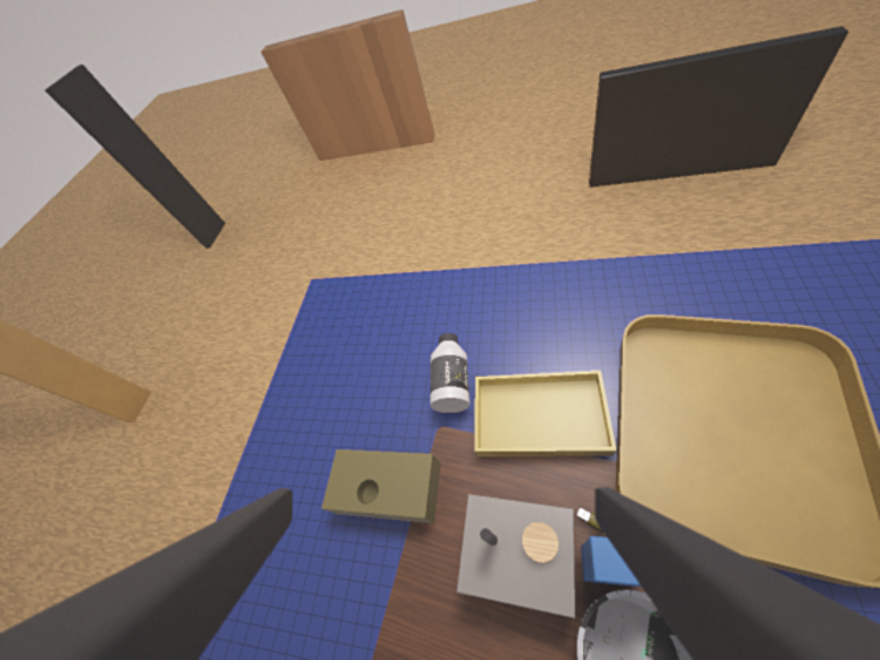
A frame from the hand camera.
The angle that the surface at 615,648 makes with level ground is 0 deg.
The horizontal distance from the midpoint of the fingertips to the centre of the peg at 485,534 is 25 millimeters.
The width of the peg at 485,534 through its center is 10 millimeters.
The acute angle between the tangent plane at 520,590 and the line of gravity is 90 deg.
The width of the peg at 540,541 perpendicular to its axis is 34 millimeters.
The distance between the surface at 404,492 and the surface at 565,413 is 231 millimeters.
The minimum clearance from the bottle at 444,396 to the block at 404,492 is 68 millimeters.
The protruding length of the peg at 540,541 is 8 millimeters.
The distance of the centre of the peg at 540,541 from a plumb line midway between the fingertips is 30 millimeters.
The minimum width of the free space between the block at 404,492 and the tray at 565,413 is 51 millimeters.
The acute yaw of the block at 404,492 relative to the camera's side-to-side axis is 6 deg.
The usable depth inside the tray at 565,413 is 21 millimeters.
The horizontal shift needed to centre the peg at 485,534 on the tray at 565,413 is 164 millimeters.
